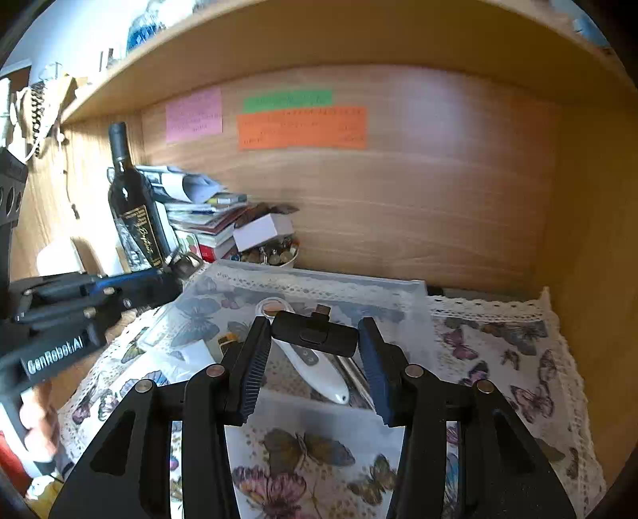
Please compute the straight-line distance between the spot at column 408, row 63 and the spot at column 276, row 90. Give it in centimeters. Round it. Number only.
19
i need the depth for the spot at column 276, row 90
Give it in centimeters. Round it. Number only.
30
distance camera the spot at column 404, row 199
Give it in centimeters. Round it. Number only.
33
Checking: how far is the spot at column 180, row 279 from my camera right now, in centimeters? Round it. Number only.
15
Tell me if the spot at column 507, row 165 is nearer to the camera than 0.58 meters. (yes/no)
Yes.
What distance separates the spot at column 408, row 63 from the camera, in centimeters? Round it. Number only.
22
